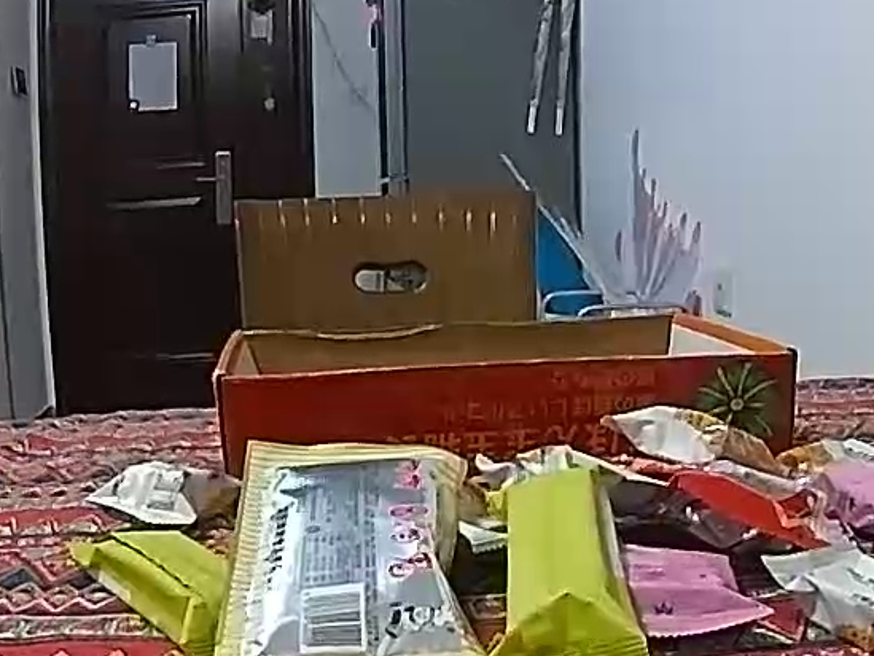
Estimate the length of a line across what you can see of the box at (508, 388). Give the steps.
True size ≈ 31.4 cm
Edges: (217, 402), (794, 375)
Size in the image = √((794 − 217)² + (402 − 375)²) = 578 px
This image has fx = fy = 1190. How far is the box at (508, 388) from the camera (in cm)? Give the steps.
Distance = focal length × true size ÷ size in the image = 1190 × 31.4 ÷ 578 = 64.6 cm
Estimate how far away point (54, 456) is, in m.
0.74
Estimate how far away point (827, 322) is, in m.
1.74
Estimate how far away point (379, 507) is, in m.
0.45
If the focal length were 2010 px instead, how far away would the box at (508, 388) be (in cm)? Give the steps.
Distance = focal length × true size ÷ size in the image = 2010 × 31.4 ÷ 578 = 109.2 cm
